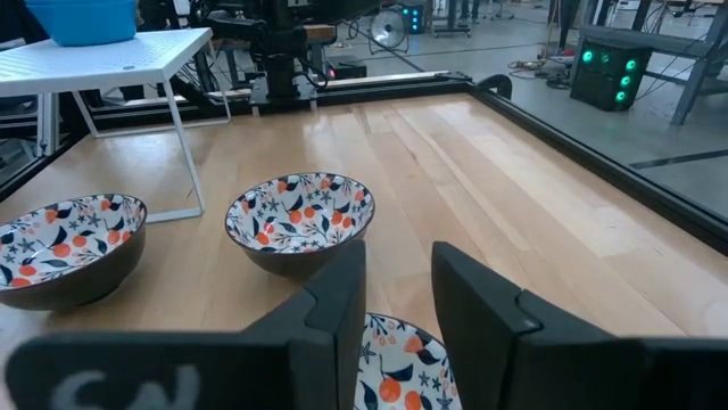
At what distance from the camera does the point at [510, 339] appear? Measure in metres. The z-distance from the camera to the point at [510, 339] is 0.061 m.
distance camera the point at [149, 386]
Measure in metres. The point at [149, 386] is at a depth of 0.035 m.
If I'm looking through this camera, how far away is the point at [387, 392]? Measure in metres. The distance from the camera to the point at [387, 392] is 0.192 m.
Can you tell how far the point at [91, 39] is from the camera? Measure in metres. Along the camera's viewing axis, the point at [91, 39] is 0.485 m out.
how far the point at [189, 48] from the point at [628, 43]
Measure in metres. Between the point at [189, 48] and the point at [628, 43], the distance is 3.083 m.
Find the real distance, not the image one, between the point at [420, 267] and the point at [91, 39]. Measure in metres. The Euclidean distance from the point at [420, 267] to the point at [91, 39] measures 0.520 m.
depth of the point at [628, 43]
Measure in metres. The scene depth at the point at [628, 43] is 2.538 m.
